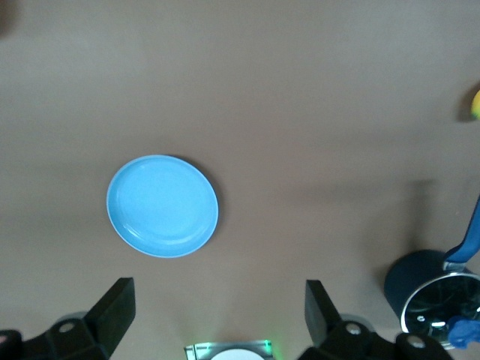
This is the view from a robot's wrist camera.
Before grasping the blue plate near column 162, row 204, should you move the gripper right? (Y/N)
N

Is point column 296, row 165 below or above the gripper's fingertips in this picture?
In the picture, point column 296, row 165 is above the gripper's fingertips.

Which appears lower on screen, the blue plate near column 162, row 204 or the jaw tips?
The jaw tips are lower in the frame.

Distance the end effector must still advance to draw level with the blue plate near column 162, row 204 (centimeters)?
37.0 centimeters ahead.

